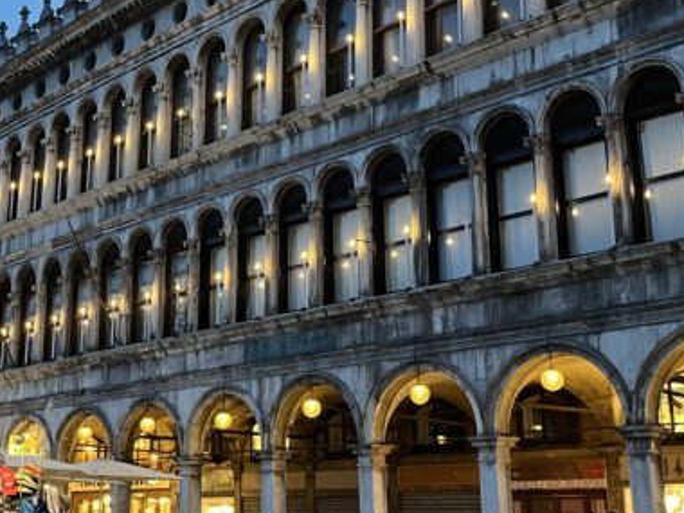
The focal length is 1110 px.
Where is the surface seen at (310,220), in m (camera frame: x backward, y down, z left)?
(-24.37, -0.79, 0.70)

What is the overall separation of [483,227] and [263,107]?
295 inches

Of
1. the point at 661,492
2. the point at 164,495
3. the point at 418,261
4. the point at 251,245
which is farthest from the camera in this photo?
the point at 164,495

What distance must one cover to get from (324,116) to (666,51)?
783 cm

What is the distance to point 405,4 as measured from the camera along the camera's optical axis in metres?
23.7

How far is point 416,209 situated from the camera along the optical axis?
2232 cm

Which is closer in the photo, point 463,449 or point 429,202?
point 429,202

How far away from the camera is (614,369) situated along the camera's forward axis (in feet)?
61.5

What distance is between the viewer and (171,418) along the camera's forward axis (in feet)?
87.7

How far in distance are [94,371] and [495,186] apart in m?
13.0

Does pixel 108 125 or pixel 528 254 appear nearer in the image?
pixel 528 254

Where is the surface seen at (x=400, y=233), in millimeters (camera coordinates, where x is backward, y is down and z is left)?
(-23053, -484, -1169)

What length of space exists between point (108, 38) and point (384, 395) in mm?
15283

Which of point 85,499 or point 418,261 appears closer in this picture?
point 418,261

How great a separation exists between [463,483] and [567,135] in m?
9.46

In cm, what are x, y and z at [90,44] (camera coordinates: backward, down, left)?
(-3236, -631, 743)

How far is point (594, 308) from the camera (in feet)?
63.0

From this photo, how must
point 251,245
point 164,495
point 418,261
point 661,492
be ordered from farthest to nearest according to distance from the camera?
1. point 164,495
2. point 251,245
3. point 418,261
4. point 661,492

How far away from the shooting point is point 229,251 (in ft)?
86.0

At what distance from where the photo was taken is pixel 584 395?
23992 millimetres

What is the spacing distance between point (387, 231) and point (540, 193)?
12.9 feet

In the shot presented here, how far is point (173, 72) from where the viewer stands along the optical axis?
29500 millimetres

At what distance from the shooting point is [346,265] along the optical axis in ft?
78.6
